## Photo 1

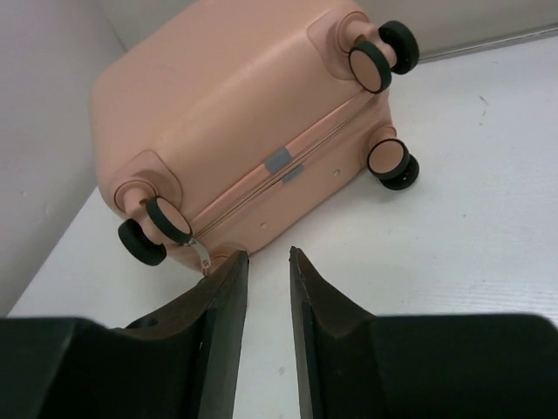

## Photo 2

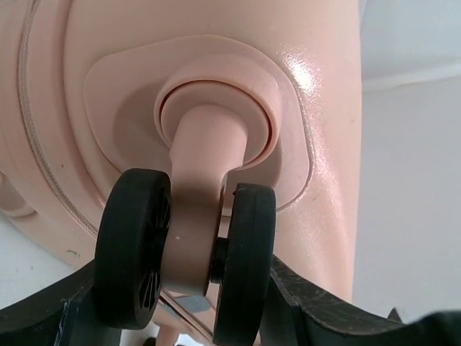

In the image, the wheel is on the left.
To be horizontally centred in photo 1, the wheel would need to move left.
